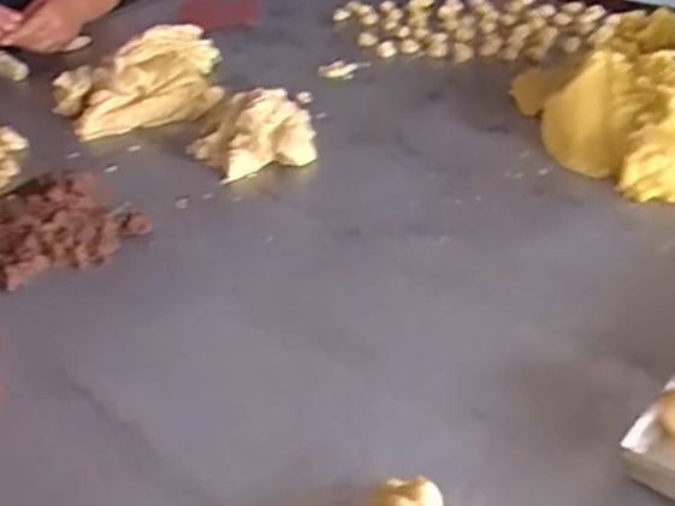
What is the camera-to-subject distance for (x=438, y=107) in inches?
40.70

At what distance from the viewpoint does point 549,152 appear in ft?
2.890

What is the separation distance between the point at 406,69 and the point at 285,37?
20.0 cm

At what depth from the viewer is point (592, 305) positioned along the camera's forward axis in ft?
2.187

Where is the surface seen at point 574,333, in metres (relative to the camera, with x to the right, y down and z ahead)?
(0.190, 0.065, 0.637)

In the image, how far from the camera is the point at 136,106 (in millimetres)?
1002

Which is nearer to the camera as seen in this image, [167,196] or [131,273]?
[131,273]

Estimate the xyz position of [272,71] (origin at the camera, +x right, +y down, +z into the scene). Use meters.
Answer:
(-0.099, -0.276, 1.166)

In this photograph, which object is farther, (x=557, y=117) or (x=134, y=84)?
(x=134, y=84)

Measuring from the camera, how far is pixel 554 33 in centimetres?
114.2

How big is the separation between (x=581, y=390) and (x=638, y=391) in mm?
42

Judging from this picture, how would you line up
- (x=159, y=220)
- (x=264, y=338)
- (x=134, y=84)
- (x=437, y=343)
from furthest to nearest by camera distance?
(x=134, y=84) → (x=159, y=220) → (x=264, y=338) → (x=437, y=343)

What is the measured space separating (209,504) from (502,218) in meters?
0.421

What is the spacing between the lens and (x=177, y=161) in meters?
0.932

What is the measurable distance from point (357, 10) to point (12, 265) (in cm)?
74.7

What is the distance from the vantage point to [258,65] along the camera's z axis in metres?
1.165

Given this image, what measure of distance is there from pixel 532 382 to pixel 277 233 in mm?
314

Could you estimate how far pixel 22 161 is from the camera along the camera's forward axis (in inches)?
37.87

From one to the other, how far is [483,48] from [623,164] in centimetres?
37.5

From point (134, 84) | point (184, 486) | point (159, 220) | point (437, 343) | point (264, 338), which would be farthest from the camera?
point (134, 84)

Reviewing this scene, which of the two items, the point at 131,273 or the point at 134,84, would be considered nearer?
the point at 131,273

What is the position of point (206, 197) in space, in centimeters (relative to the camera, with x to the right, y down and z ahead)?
(-14.9, -6.3, 87.1)

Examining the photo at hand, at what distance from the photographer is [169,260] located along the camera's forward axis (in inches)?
31.22
